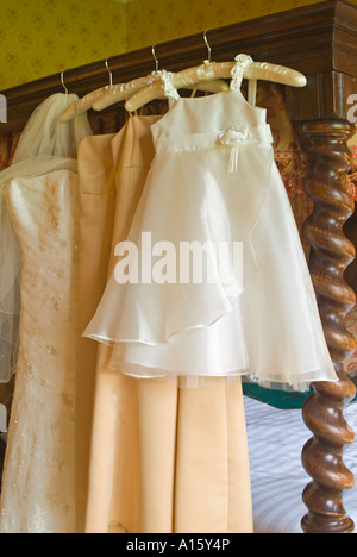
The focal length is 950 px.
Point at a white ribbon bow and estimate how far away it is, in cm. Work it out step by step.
Position in the image: (235, 143)
Opposite edges: (231, 173), (236, 126)
Span in the image = sqrt((236 - 231)^2 + (173 - 126)^2) = 47 px
Actual span ≈ 10.2 cm
Depth = focal length * actual span / span in the image = 950 * 10.2 / 47 = 206.2 cm
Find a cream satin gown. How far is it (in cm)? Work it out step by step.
Position in the image: (161, 420)
Opposite edges: (129, 120), (179, 531)
Span in the image = sqrt((179 - 129)^2 + (531 - 120)^2) = 414 px
Actual span ≈ 93.2 cm
Depth = focal length * actual span / span in the image = 950 * 93.2 / 414 = 213.9 cm
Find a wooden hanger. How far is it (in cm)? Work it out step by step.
Position in the image: (218, 74)
Opposite edges: (127, 100), (299, 72)
Span in the image = sqrt((299 - 127)^2 + (100 - 72)^2) = 174 px
Actual span ≈ 39.5 cm
Depth = focal length * actual span / span in the image = 950 * 39.5 / 174 = 215.7 cm
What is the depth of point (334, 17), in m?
2.02
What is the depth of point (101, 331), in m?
2.14
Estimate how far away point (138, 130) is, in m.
2.29
